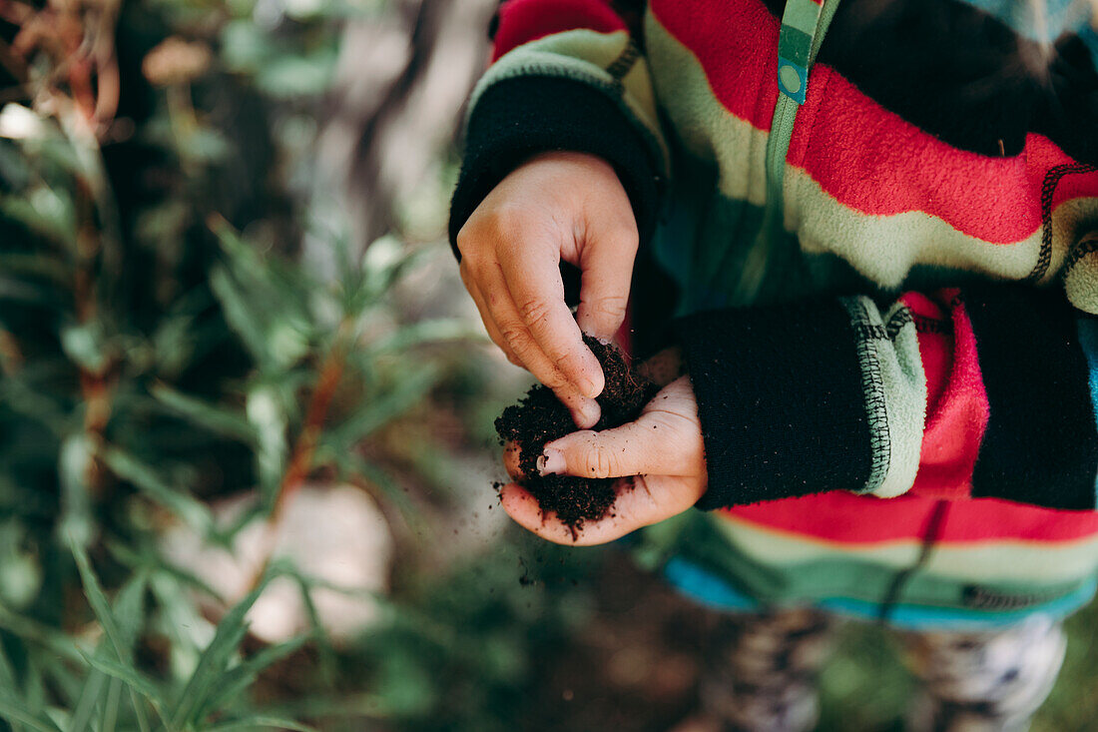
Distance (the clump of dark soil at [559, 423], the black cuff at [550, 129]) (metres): 0.118
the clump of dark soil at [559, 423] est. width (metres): 0.068
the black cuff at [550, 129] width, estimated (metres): 0.076
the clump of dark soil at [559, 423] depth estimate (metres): 0.281
